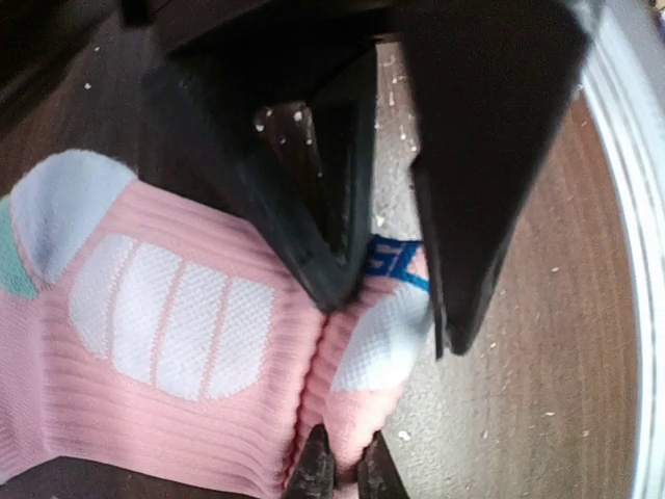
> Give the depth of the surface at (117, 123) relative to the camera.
106 mm
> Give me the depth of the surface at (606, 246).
152 mm
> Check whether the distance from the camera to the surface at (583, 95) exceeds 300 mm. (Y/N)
N
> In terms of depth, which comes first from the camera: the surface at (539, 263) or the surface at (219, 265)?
the surface at (219, 265)
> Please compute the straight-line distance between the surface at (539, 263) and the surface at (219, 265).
128 mm
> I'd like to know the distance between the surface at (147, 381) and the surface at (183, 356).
14 mm
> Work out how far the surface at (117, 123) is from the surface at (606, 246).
235 mm
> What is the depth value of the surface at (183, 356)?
89 mm
